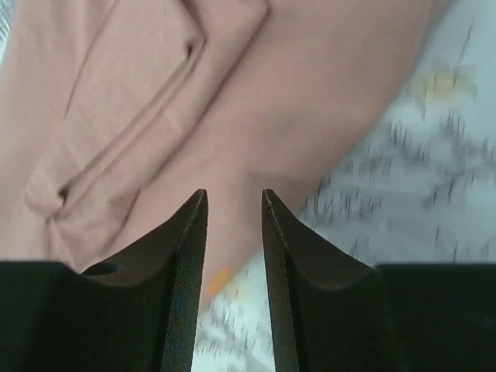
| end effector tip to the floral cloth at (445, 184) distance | 3.0 inches |
